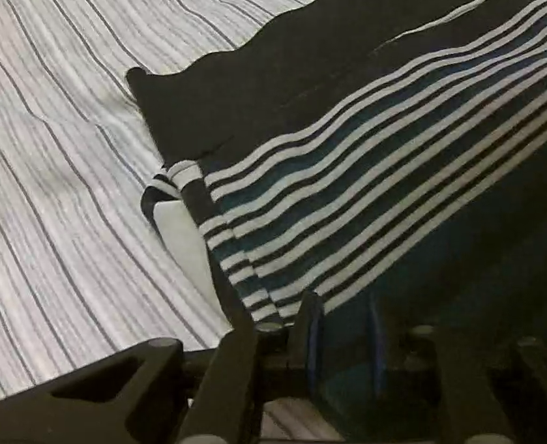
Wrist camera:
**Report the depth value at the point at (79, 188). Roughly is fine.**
About 21cm

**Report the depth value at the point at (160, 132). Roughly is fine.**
About 20cm

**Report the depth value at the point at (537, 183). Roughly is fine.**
About 16cm

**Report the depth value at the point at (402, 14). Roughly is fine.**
About 21cm

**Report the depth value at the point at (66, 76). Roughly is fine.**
About 23cm

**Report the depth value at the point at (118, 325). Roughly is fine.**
About 18cm

